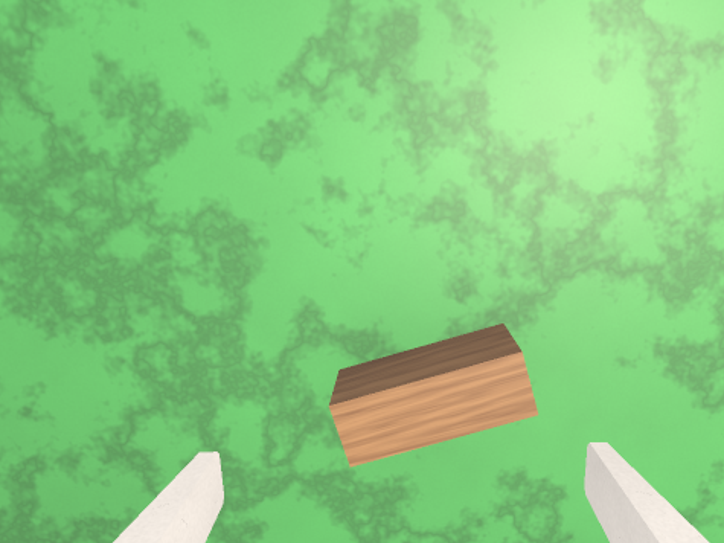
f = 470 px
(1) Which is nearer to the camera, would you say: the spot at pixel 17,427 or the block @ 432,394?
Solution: The block @ 432,394.
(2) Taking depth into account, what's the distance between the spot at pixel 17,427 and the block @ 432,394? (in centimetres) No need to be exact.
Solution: Roughly 14 cm.
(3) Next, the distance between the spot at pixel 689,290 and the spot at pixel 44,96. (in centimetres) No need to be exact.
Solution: Roughly 20 cm.
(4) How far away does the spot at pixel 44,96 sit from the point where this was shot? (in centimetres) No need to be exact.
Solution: Roughly 14 cm.
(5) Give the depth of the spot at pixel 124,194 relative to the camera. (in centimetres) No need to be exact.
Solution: Roughly 15 cm.
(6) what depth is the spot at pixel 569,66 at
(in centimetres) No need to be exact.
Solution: Roughly 13 cm.
